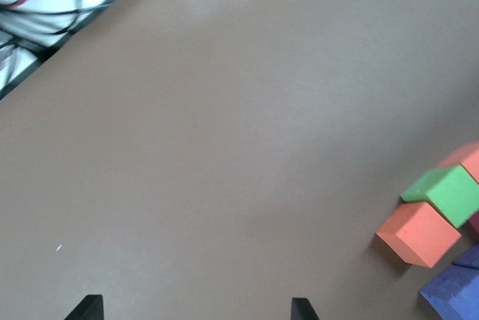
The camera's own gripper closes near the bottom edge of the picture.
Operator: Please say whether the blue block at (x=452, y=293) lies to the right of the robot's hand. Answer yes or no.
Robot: yes
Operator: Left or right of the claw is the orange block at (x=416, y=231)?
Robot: right
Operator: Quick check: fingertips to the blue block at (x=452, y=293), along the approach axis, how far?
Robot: roughly 24.4 centimeters
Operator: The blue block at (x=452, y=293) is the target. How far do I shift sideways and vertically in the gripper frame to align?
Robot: right 31.7 centimeters and down 9.0 centimeters
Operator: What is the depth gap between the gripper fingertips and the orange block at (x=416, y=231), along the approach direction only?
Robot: roughly 24.8 centimeters
